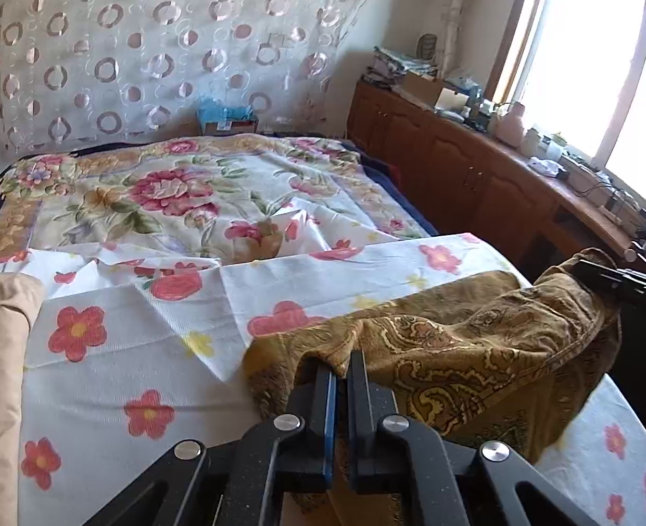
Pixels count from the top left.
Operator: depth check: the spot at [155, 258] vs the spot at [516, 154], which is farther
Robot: the spot at [516, 154]
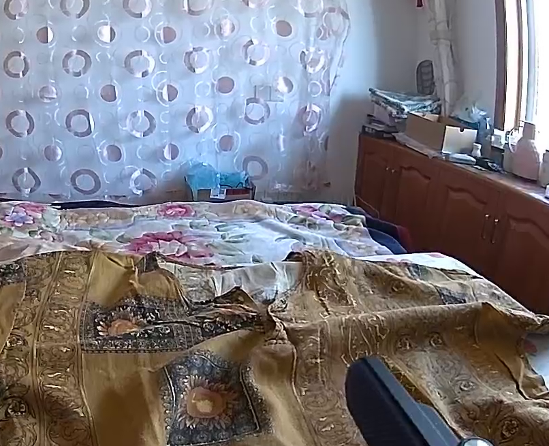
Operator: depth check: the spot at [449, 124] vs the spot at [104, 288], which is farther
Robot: the spot at [449, 124]
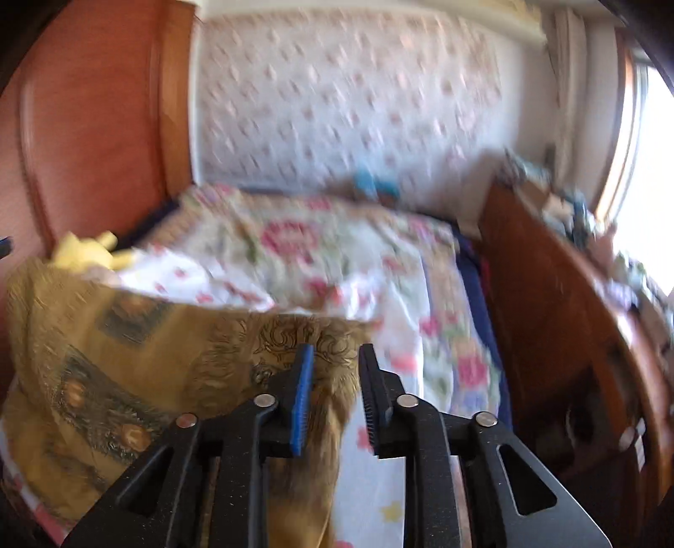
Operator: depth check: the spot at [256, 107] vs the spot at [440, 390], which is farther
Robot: the spot at [256, 107]
